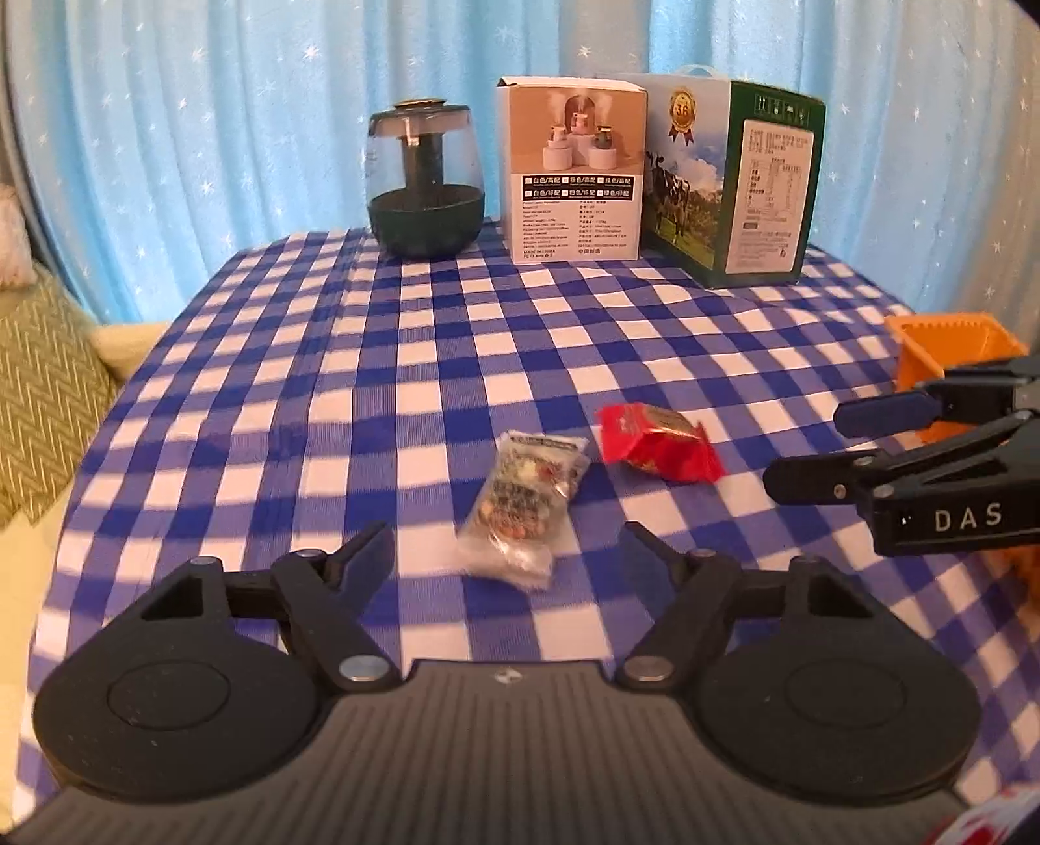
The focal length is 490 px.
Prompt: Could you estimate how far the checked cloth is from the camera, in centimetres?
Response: ~33.1 cm.

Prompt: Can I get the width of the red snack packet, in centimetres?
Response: ~3.6 cm.

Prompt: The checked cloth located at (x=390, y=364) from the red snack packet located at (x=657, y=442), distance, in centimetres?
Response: ~19.0 cm.

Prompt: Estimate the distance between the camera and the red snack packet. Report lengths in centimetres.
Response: ~23.4 cm.

